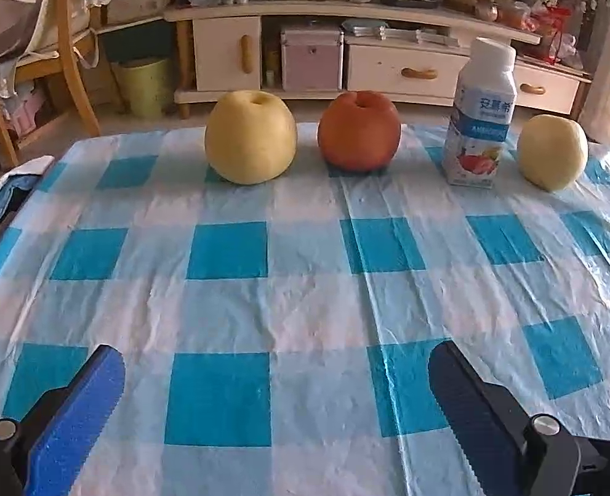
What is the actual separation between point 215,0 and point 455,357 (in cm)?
132.9

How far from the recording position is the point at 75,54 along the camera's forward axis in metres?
0.973

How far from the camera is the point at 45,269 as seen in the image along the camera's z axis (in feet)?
0.798

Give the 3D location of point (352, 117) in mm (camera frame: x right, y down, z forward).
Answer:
(41, -109, 305)

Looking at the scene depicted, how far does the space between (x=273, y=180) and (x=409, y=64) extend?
117.9cm

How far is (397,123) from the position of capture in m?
0.316

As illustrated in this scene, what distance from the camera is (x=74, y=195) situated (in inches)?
12.23

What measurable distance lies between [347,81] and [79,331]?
1291 mm

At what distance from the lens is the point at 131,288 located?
237 mm

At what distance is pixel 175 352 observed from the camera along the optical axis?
0.675 feet

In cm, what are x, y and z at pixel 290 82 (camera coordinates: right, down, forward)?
(-4.7, -58.8, 126.5)

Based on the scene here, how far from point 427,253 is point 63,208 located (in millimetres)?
315

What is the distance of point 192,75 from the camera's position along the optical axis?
1.274 m

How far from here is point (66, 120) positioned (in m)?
1.425

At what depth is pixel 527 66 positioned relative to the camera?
122.7 centimetres

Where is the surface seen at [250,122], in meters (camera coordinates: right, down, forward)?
(-0.041, -0.097, 0.279)

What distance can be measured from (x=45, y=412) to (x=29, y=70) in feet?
4.511

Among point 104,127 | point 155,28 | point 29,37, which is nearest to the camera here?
point 29,37

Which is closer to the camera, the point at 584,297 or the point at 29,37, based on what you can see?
the point at 584,297

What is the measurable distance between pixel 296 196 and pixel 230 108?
0.297 feet

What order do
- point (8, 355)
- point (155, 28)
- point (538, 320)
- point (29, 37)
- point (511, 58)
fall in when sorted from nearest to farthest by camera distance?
point (8, 355) < point (538, 320) < point (511, 58) < point (29, 37) < point (155, 28)

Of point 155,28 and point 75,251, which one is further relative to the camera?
point 155,28

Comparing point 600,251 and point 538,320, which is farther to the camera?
point 600,251
